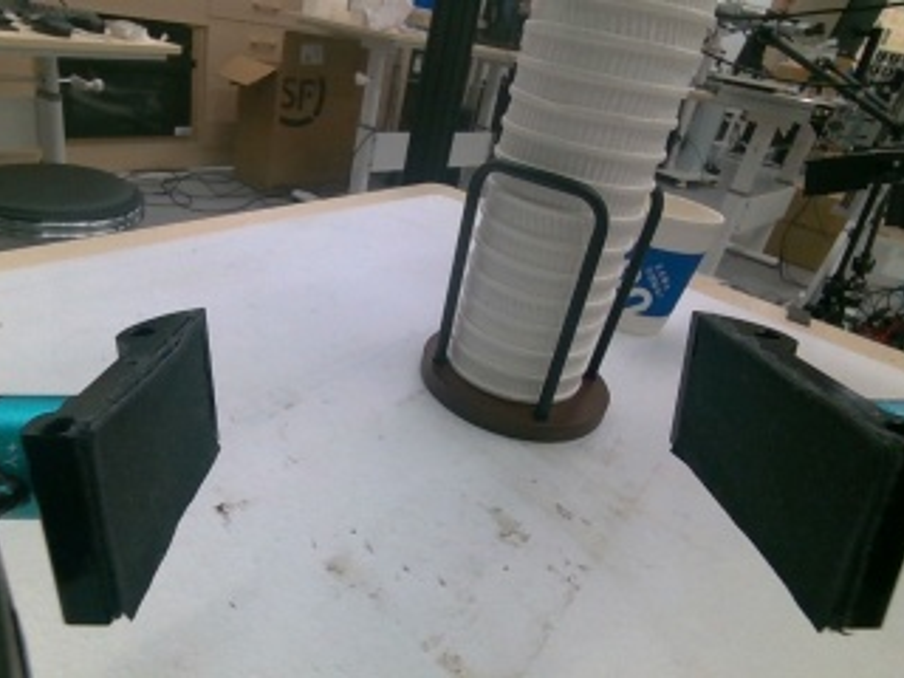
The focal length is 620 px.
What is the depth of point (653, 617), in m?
0.227
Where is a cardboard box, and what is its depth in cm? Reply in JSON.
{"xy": [300, 91], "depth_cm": 251.9}
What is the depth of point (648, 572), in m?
0.246
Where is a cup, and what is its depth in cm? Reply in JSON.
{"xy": [690, 221], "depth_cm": 40.3}
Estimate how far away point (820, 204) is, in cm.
301.0
